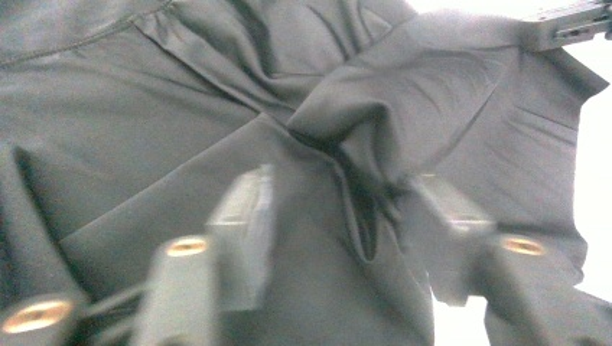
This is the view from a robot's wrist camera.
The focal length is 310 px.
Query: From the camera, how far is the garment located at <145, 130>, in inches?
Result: Around 5.9 in.
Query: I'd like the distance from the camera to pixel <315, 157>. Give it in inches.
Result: Pixel <315, 157> sits about 5.5 in away.
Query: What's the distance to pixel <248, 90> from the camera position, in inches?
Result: I'd estimate 6.8 in.
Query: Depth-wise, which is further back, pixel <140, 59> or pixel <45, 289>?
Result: That's pixel <140, 59>.
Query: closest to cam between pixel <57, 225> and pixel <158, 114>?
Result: Pixel <57, 225> is nearer the lens.
